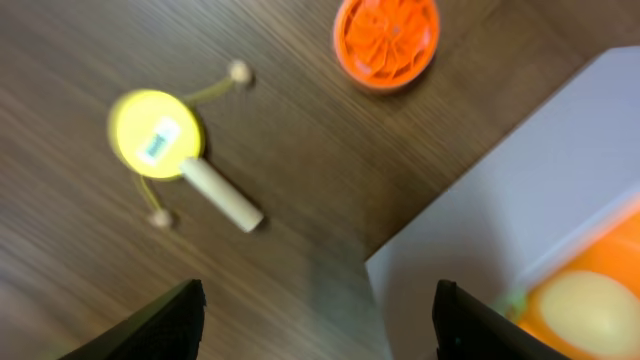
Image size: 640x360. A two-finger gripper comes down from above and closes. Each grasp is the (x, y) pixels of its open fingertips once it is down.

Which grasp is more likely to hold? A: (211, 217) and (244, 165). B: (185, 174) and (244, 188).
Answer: A

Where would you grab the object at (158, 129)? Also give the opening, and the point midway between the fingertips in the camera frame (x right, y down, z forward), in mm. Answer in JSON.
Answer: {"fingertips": [[149, 189], [198, 88]], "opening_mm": 70, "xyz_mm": [-88, -23, 192]}

